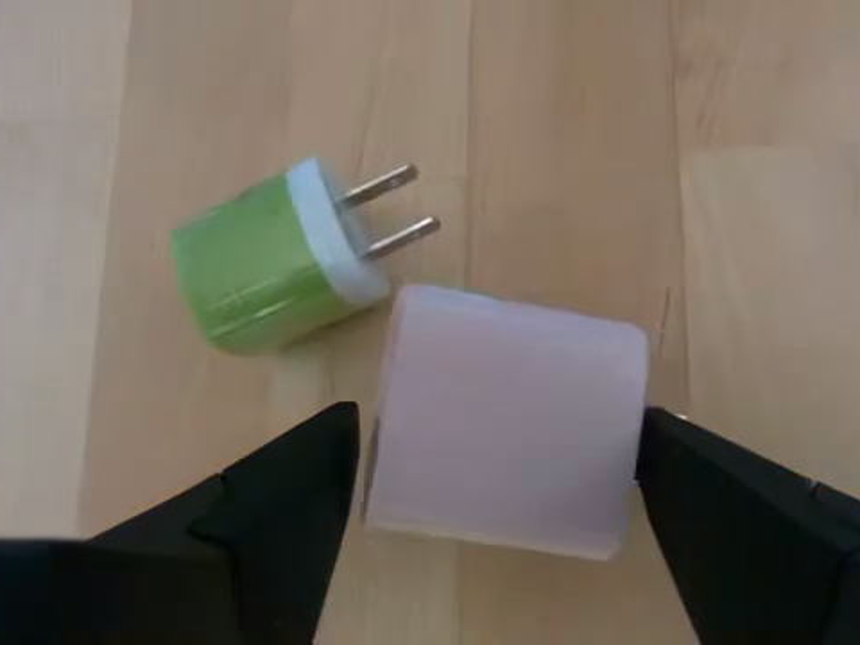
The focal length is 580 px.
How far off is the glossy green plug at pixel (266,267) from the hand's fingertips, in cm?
Estimated at 5.3 centimeters.
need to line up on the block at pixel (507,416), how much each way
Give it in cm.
About 0.1 centimeters to the right and 0.8 centimeters up.
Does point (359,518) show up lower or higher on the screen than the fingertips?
In the picture, point (359,518) appears lower than the fingertips.
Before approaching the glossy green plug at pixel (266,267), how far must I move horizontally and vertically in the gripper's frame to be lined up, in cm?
The sideways and vertical offset from the gripper's axis to the glossy green plug at pixel (266,267) is 4.3 centimeters to the left and 2.9 centimeters up.
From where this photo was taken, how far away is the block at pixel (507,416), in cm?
It's about 9.7 centimeters away.
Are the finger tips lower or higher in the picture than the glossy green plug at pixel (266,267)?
In the picture, the finger tips appear lower than the glossy green plug at pixel (266,267).
